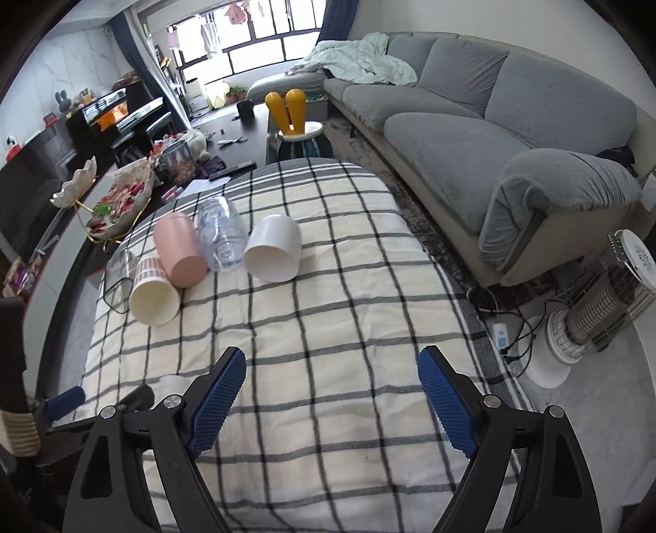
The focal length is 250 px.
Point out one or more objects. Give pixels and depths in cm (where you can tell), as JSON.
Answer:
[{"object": "heater", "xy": [603, 304]}, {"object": "grey sofa", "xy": [492, 135], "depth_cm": 73.6}]

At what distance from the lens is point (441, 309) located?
10.50 inches

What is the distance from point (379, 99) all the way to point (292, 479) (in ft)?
4.63

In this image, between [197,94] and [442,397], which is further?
[197,94]

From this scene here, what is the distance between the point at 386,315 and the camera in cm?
27.2

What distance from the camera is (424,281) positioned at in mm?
292

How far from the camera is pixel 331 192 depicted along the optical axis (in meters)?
0.41

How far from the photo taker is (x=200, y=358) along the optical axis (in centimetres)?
26.0

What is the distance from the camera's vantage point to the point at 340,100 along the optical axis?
1431 millimetres

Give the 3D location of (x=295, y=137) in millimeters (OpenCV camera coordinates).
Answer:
(-191, -762, 1165)

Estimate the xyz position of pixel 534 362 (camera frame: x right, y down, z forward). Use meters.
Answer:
(0.640, 0.254, 0.579)

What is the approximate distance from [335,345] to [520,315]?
0.79 meters

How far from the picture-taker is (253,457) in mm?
193

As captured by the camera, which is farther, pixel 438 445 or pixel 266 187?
pixel 266 187

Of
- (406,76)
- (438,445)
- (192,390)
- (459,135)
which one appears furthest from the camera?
(406,76)

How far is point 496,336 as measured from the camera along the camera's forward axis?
670mm

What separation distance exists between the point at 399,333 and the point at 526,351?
65.9cm

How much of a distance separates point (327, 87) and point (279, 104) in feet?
3.11
